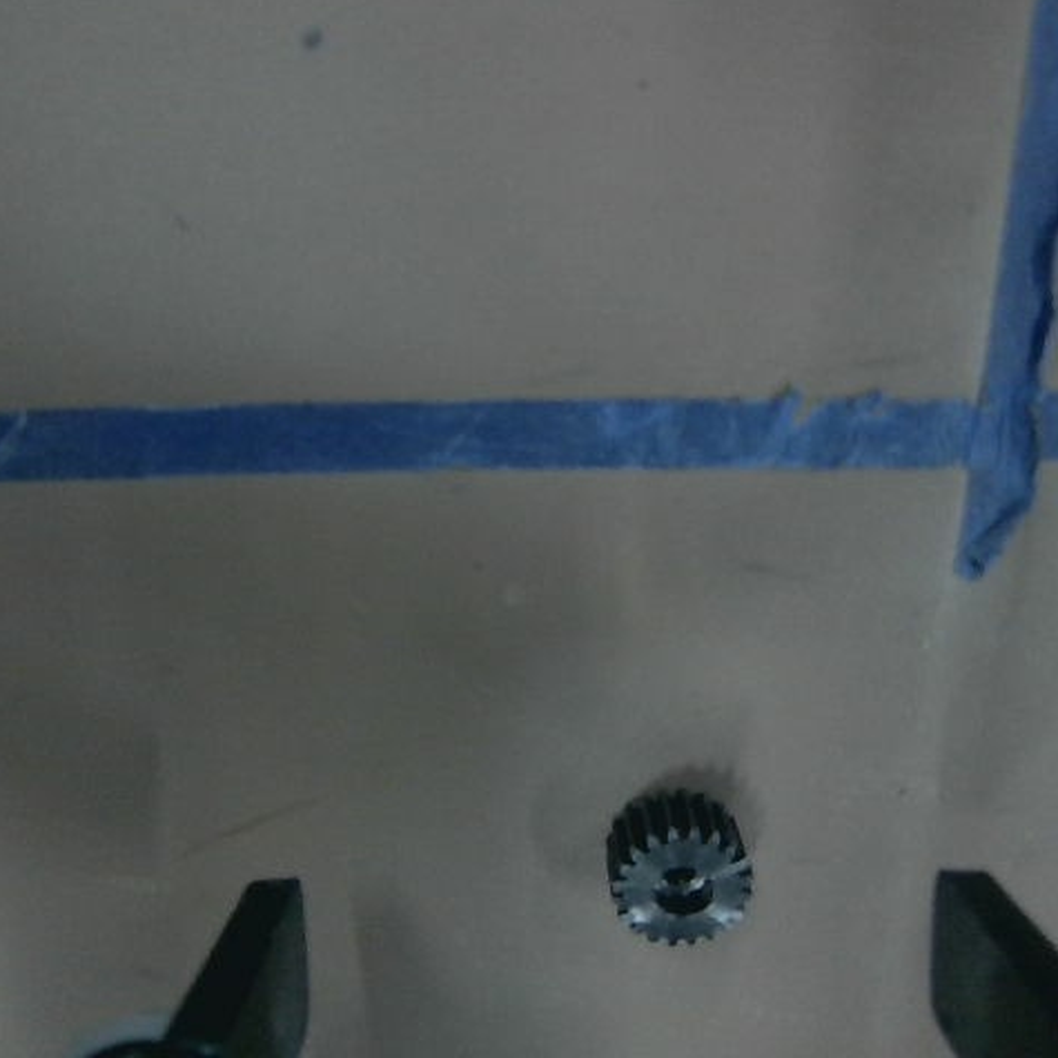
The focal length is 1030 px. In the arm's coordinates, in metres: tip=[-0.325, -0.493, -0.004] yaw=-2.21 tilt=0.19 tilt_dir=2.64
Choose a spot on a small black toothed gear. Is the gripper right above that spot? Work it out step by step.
Small black toothed gear: pixel (682, 869)
Spot straight below the gripper: (611, 897)
Gap right in the picture ≈ 0.011 m
Gap up in the picture ≈ 0.004 m
Picture right, in the arm's axes = (cos(yaw), sin(yaw)) = (cos(-2.21), sin(-2.21)) = (-0.597, -0.803)
Picture up, in the arm's axes = (-sin(yaw), cos(yaw)) = (0.803, -0.597)
Move = gap right × picture right + gap up × picture up = 0.011 × (-0.597, -0.803) + 0.004 × (0.803, -0.597) = (-0.003, -0.011) m
New position = tip + move = (-0.325, -0.493) + (-0.003, -0.011) = (-0.328, -0.504) m
Length of the move = √((-0.003)² + (-0.011)²) = 0.011 m
Lined up (within 0.02 m)? 0.011 < 0.02, so yes
